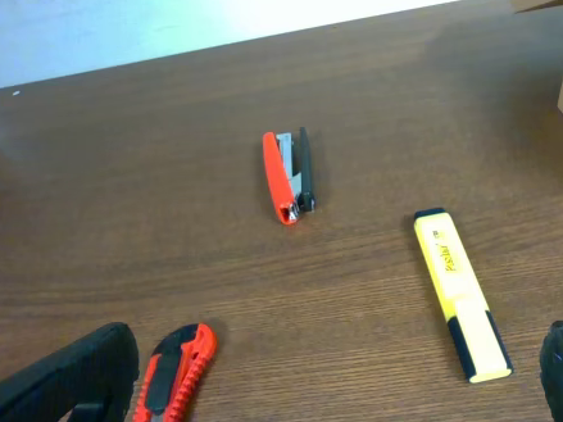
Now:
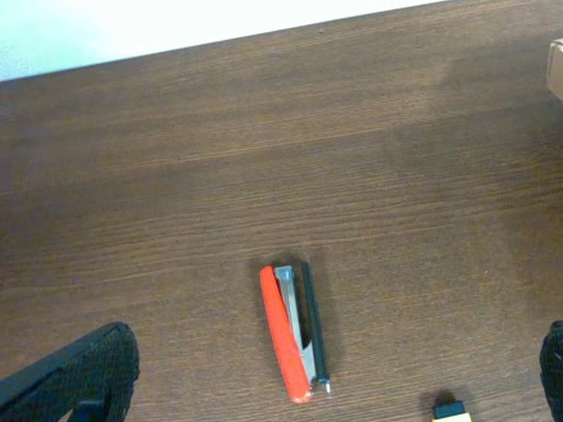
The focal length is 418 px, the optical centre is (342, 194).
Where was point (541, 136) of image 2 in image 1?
[516, 60]
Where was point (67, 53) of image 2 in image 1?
[140, 45]
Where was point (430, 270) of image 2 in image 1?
[416, 138]
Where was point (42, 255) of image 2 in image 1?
[83, 155]
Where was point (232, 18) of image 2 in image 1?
[267, 16]
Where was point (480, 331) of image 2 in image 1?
[463, 171]
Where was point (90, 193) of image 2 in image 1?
[133, 118]
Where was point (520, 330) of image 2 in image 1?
[502, 168]
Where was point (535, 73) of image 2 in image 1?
[508, 31]
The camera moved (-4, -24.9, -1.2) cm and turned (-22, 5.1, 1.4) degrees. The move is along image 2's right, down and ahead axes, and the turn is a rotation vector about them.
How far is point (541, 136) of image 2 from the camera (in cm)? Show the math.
In image 1: (516, 60)
Lens distortion: small
Without the rotation = (516, 60) rotated by (22, -5.1, -1.4) degrees = (502, -149)
Parallax in y = -149 - 136 = -285 px
Pixels from centre = -149 - 194 = -343 px
Depth = (focal length * move down - pixels from centre * move ahead) / parallax = (418 * (-24.9) - (-343) * (-1.2)) / (-285) = (-10408.2 - 411.6) / (-285) = -10819.8 / (-285) = 38.0 cm
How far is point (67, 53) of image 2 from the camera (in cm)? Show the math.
In image 1: (140, 45)
Lens distortion: small
Without the rotation = (140, 45) rotated by (22, -5.1, -1.4) degrees = (21, -187)
Parallax in y = -187 - 53 = -240 px
Pixels from centre = -187 - 194 = -381 px
Depth = (focal length * move down - pixels from centre * move ahead) / parallax = (418 * (-24.9) - (-381) * (-1.2)) / (-240) = (-10408.2 - 457.2) / (-240) = -10865.4 / (-240) = 45.3 cm
